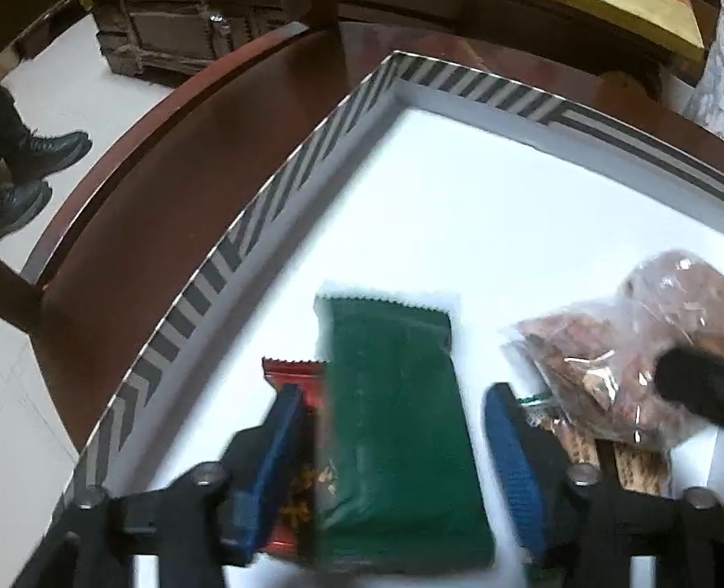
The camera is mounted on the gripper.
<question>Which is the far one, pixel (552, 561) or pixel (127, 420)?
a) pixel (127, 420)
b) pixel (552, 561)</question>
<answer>a) pixel (127, 420)</answer>
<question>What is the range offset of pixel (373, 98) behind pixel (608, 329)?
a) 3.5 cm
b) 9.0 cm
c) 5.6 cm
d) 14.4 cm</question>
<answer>b) 9.0 cm</answer>
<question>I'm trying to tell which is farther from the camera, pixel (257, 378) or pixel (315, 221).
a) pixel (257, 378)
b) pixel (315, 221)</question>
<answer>b) pixel (315, 221)</answer>
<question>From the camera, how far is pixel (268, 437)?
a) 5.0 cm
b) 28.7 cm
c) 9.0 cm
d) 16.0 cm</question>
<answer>c) 9.0 cm</answer>
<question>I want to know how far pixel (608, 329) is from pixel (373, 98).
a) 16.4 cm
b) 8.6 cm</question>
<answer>a) 16.4 cm</answer>
